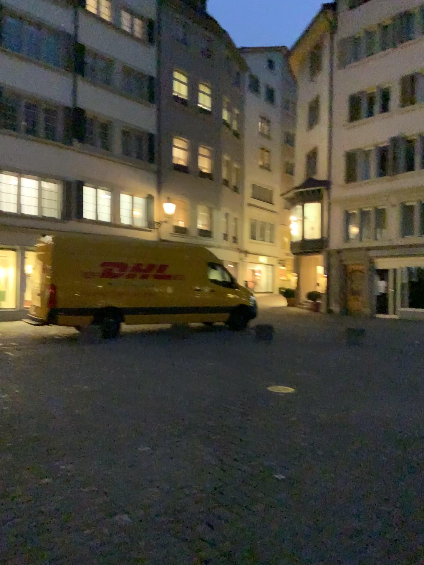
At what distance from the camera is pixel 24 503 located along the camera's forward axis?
279 centimetres

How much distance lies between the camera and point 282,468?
3340 mm

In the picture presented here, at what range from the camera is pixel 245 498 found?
2.86 m

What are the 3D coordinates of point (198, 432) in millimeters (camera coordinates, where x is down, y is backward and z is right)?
(1371, -4105, -108)

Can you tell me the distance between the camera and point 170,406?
4.91 metres

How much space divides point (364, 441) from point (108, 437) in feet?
7.00

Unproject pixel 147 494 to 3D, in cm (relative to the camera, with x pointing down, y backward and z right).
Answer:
(136, -291, -39)

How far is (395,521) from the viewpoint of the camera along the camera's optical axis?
2592 mm

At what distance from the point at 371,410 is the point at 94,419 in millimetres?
2737

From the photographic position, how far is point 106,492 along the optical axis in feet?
9.64

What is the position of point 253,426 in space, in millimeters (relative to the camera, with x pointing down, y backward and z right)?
(1374, -4297, 393)

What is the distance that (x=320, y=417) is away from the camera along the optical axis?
4.54 m

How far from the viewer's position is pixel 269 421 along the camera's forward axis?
174 inches

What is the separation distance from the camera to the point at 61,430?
4.12 meters
